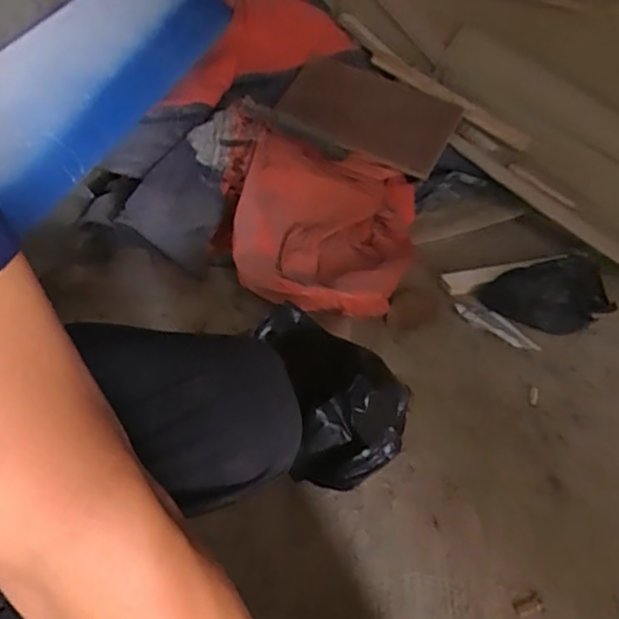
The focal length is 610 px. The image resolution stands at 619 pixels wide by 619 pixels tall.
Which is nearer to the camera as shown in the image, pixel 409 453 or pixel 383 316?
pixel 409 453

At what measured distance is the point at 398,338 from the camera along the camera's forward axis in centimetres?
94.7

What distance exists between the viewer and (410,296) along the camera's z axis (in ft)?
3.201

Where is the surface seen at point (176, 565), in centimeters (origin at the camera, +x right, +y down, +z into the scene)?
(-5.0, 9.7, 23.0)

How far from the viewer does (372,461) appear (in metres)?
0.629

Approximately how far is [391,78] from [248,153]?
36.6cm

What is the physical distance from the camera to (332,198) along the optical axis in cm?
106.8

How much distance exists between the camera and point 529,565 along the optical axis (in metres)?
0.646

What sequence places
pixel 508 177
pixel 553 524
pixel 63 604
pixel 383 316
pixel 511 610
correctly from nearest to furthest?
1. pixel 63 604
2. pixel 511 610
3. pixel 553 524
4. pixel 383 316
5. pixel 508 177

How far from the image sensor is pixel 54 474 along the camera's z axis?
0.704ft

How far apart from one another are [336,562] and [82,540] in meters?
0.476

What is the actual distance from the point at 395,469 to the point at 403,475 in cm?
1.2

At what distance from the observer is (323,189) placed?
107.7 cm

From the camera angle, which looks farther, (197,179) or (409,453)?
(197,179)

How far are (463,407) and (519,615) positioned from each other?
0.895 feet

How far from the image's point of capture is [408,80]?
1.242 meters

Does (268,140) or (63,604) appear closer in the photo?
(63,604)

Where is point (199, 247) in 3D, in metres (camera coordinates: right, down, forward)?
(-0.182, -0.103, 1.012)

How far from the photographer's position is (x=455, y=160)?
1188 millimetres

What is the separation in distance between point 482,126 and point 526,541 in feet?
2.707

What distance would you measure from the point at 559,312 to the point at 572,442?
0.248 m

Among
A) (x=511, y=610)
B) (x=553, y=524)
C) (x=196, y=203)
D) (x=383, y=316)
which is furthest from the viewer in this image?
(x=196, y=203)

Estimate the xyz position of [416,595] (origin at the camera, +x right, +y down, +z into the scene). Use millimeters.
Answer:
(109, 290, 618)
